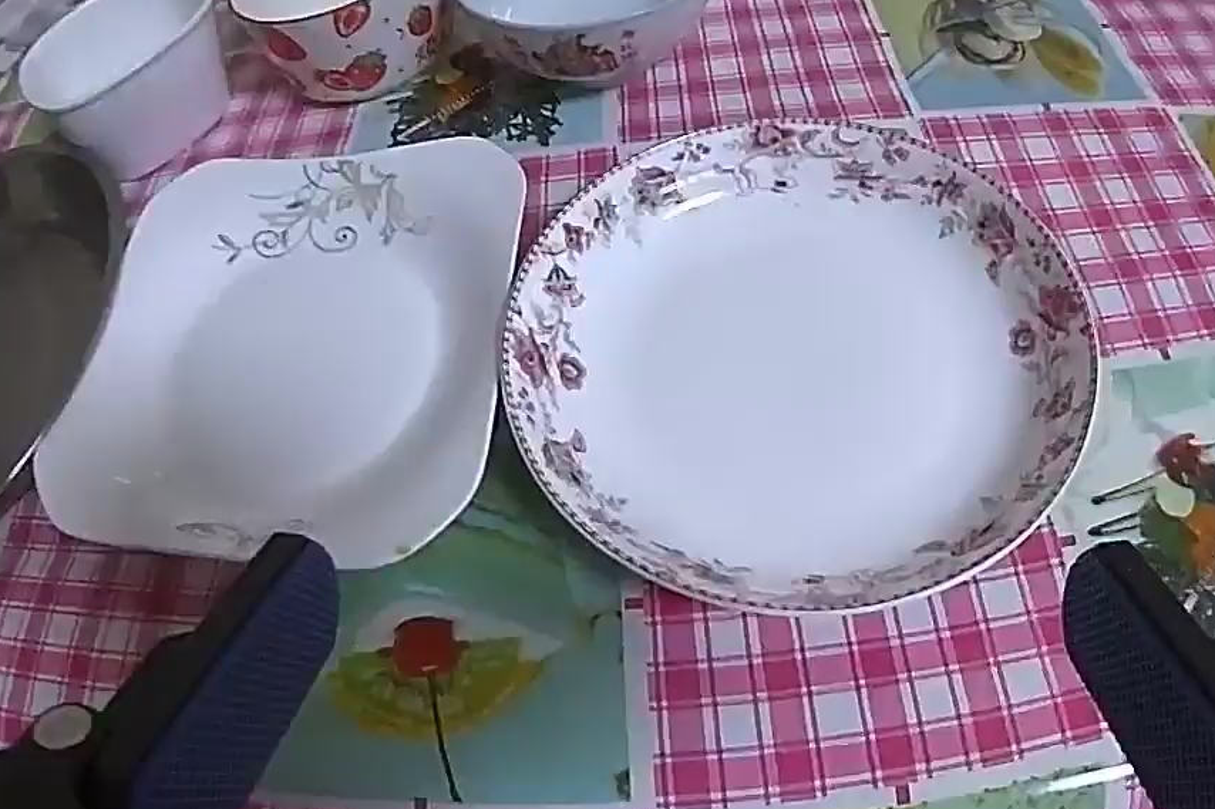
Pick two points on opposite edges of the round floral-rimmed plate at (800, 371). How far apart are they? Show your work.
True span ≈ 17.7 cm
Edge pixels: (501, 367), (1097, 367)
Span in the image = 1097 - 501 = 596 px
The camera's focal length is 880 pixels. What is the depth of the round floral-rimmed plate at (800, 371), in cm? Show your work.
Depth = focal length * true span / span in the image = 880 * 17.7 / 596 = 26.1 cm
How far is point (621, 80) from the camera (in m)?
0.361
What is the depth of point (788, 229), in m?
0.309
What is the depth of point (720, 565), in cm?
22.7
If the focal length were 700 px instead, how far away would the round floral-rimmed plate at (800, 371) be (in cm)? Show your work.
Depth = focal length * true span / span in the image = 700 * 17.7 / 596 = 20.8 cm
